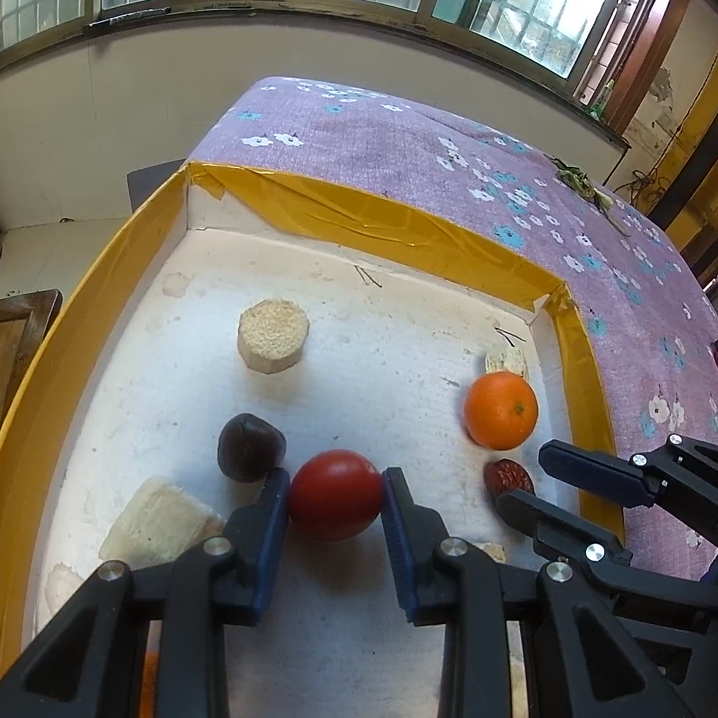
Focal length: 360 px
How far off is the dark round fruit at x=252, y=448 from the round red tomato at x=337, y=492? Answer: Around 3.0 centimetres
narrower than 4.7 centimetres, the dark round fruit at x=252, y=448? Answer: Yes
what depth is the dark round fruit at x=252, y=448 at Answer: Around 11.1 centimetres
